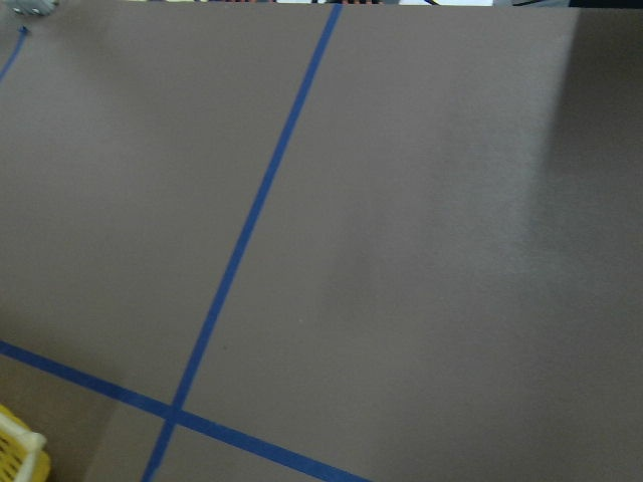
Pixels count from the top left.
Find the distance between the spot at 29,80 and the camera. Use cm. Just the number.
52.6
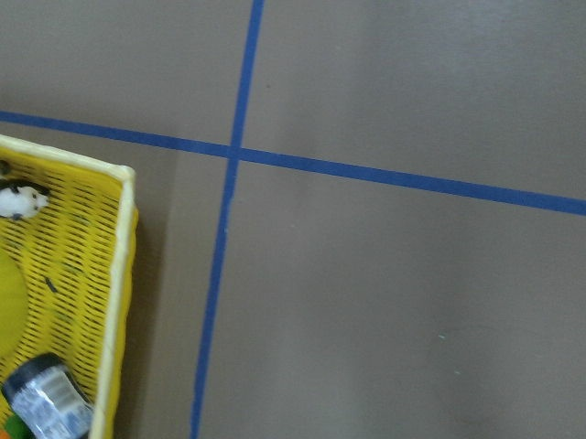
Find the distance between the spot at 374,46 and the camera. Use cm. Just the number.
31.9
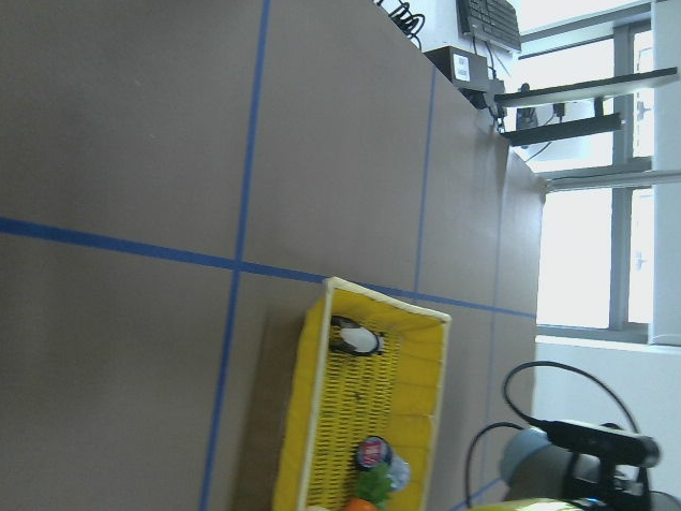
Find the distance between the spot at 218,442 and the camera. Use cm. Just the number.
53.2
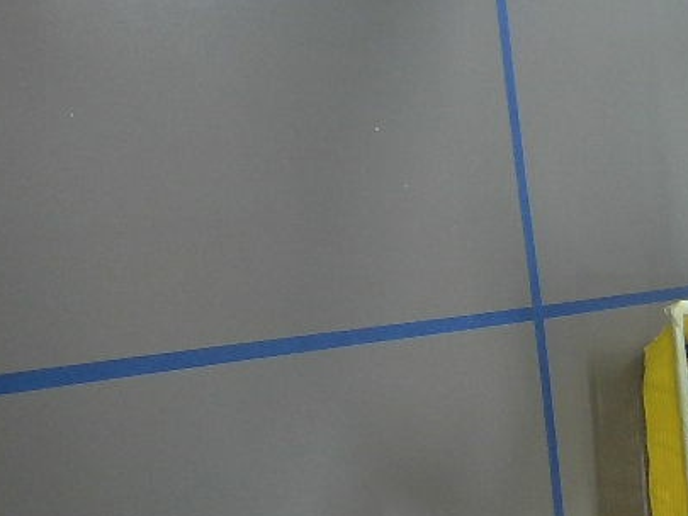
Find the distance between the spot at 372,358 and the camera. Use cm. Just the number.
50.4
